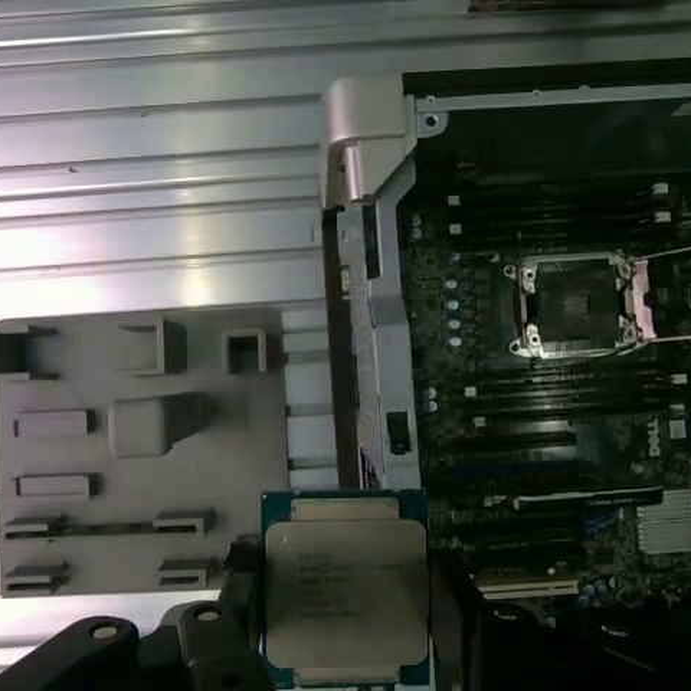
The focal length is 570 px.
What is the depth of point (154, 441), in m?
0.285
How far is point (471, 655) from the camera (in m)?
0.104
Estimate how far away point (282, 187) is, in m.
0.436
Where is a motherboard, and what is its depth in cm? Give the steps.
Location: (590, 315)
Edges: (585, 180), (585, 606)
Apparent size = 606 - 180 = 426 px
Physical size ~ 30.6 cm
Depth = focal length * physical size / apparent size = 570 * 30.6 / 426 = 40.9 cm
